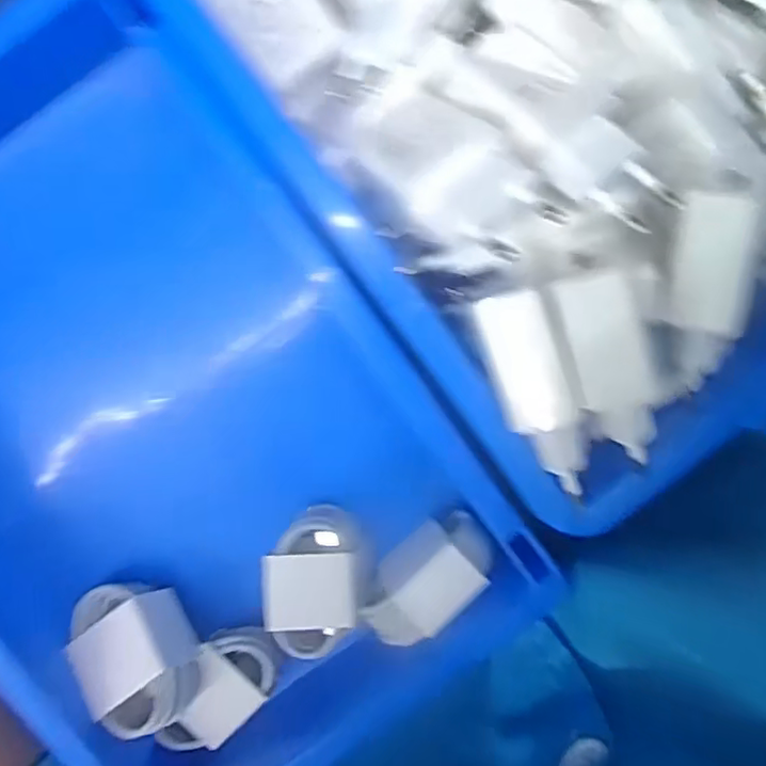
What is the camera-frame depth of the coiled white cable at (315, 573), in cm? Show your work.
Opposite edges: (316, 506), (316, 659)
Physical size across the view ≈ 7.0 cm
Size in the image = 659 − 506 = 153 px
Focal length ≈ 660 px
Depth = focal length × physical size ÷ size in the image = 660 × 7.0 ÷ 153 = 30.2 cm
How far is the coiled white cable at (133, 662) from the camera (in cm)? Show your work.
Opposite edges: (132, 586), (132, 740)
Physical size across the view ≈ 6.9 cm
Size in the image = 740 − 586 = 154 px
Depth = focal length × physical size ÷ size in the image = 660 × 6.9 ÷ 154 = 29.6 cm
